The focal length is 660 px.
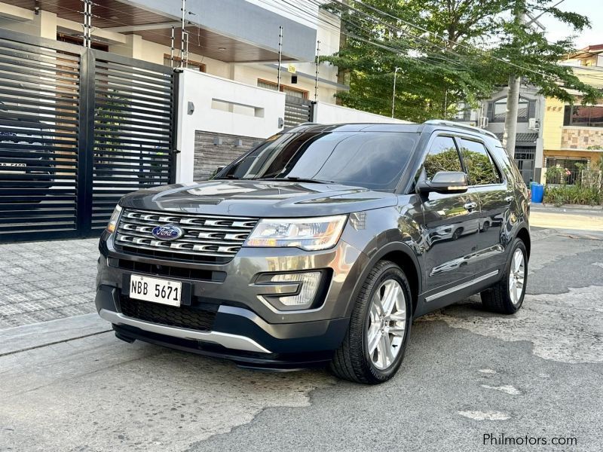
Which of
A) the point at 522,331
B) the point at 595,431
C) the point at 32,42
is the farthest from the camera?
the point at 32,42

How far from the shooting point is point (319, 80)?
22.8 metres

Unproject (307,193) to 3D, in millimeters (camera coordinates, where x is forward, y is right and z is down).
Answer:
(4207, 36, -210)

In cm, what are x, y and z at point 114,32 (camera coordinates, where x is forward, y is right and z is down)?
(1608, -457, -474)

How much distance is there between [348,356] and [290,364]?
0.40 meters

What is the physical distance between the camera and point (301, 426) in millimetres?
3514

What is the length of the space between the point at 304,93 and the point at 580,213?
35.6 feet

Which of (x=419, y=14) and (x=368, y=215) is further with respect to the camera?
(x=419, y=14)

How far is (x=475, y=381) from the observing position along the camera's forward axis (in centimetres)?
436

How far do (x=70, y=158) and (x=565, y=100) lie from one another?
22.5 metres

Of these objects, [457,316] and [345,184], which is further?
[457,316]

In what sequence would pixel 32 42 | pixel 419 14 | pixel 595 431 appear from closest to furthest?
pixel 595 431, pixel 32 42, pixel 419 14

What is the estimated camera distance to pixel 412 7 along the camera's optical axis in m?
26.1

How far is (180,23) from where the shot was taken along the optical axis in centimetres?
1483

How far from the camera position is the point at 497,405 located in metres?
3.91

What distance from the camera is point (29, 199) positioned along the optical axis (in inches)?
323

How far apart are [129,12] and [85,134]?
20.7 ft

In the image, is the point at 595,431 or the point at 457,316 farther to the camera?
the point at 457,316

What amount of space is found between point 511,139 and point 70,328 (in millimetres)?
23877

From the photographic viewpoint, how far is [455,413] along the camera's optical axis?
376 centimetres

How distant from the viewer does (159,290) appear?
12.6ft

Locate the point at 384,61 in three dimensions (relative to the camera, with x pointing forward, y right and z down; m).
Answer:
(24.09, 3.06, -6.05)

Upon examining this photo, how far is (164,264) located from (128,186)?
6.11 m
